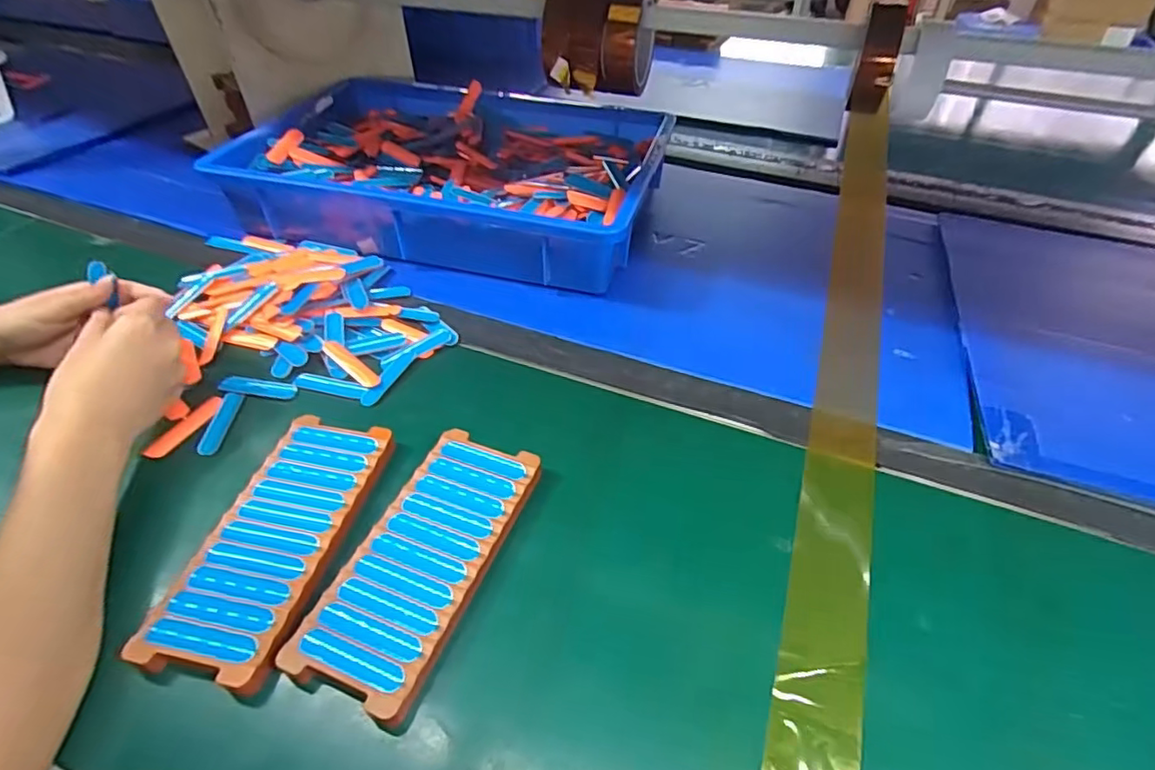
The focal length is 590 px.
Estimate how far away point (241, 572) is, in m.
0.360
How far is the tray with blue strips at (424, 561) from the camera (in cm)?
36.0
